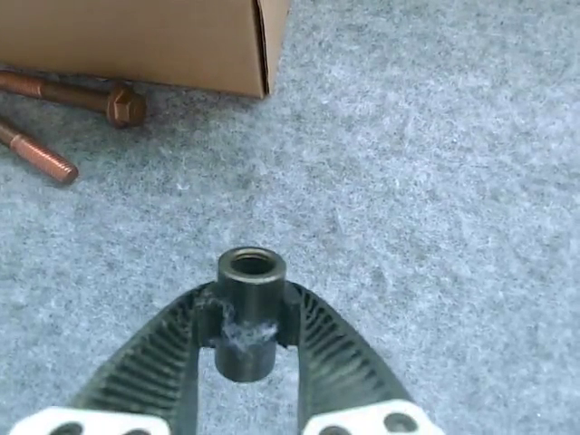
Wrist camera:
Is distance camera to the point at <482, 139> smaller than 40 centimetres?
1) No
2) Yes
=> 2) Yes
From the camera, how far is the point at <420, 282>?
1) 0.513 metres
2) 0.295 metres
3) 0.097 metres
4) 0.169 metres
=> 4) 0.169 metres
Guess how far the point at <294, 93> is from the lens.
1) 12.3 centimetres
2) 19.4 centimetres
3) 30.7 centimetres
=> 2) 19.4 centimetres
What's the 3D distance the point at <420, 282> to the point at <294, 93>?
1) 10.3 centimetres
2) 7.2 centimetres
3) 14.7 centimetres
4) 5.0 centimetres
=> 1) 10.3 centimetres
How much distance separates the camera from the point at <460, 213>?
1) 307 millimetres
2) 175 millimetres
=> 2) 175 millimetres
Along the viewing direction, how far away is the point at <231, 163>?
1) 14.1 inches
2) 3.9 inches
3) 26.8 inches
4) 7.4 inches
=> 4) 7.4 inches
